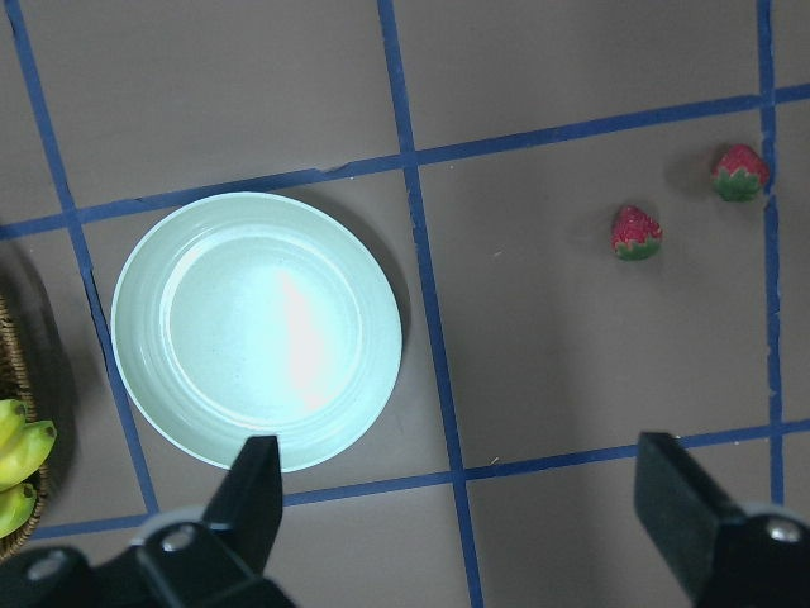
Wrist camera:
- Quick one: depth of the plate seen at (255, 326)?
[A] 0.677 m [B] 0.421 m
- B
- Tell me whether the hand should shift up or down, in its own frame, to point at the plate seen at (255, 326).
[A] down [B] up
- A
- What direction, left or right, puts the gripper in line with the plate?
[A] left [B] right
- A
